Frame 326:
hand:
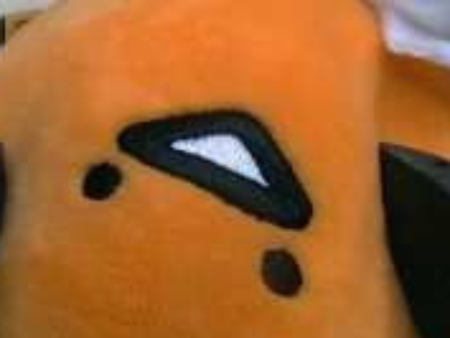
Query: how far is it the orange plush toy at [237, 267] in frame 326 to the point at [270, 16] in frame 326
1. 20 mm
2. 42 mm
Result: 2
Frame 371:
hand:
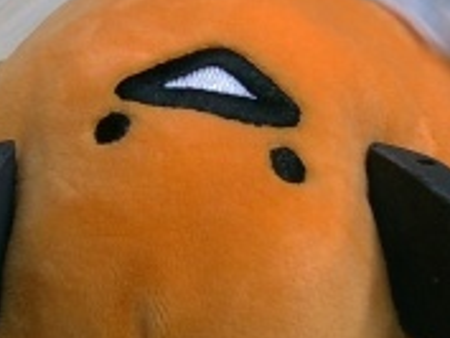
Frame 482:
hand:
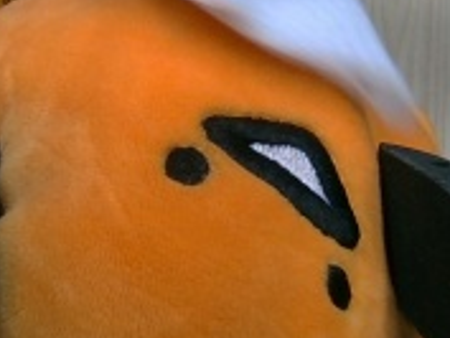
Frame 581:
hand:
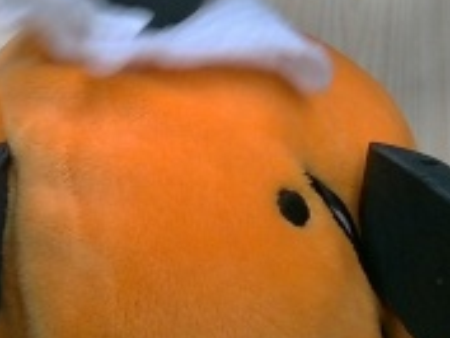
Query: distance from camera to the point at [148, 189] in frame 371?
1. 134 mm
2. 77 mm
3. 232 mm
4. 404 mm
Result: 2
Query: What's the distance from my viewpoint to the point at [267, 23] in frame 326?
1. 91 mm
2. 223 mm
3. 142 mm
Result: 1
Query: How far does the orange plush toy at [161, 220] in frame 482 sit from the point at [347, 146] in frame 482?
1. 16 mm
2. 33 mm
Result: 2
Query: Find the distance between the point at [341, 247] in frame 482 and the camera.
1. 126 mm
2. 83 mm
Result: 2
